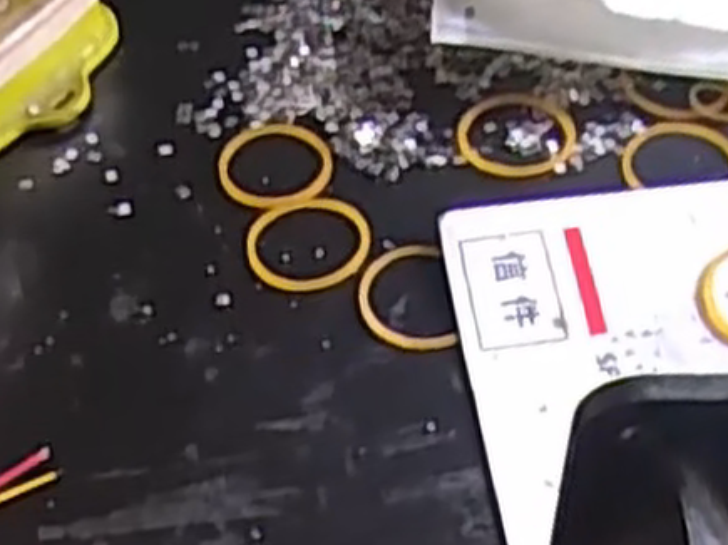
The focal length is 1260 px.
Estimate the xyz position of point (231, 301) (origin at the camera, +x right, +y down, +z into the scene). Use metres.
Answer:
(-0.032, 0.007, 0.304)

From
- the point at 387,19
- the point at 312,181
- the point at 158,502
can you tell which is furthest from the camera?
the point at 387,19

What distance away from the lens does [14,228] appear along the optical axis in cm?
31.9

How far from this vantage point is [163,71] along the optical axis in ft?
1.169

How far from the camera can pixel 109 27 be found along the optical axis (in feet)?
1.183

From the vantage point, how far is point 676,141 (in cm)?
33.5

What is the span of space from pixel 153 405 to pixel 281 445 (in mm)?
32

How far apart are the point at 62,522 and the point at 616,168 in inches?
6.53

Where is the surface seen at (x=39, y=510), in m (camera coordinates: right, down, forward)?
(-0.070, 0.052, 0.268)

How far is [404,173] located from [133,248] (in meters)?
0.073

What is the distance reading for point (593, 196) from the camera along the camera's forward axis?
31.6 cm

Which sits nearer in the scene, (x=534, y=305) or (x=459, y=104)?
(x=534, y=305)

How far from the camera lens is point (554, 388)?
28.6 centimetres

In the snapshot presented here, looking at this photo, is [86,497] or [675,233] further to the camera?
[675,233]

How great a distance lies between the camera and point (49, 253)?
12.39 inches

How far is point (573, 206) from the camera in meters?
0.313

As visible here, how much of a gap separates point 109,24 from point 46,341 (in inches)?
4.29

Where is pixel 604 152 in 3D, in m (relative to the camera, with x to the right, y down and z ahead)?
(0.062, -0.031, 0.333)

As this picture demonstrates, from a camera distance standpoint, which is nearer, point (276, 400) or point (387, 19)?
point (276, 400)

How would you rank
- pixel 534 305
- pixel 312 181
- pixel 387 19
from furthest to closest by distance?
pixel 387 19, pixel 312 181, pixel 534 305

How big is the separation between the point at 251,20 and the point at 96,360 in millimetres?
125

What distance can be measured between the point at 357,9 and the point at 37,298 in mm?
128

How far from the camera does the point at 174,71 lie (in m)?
0.356
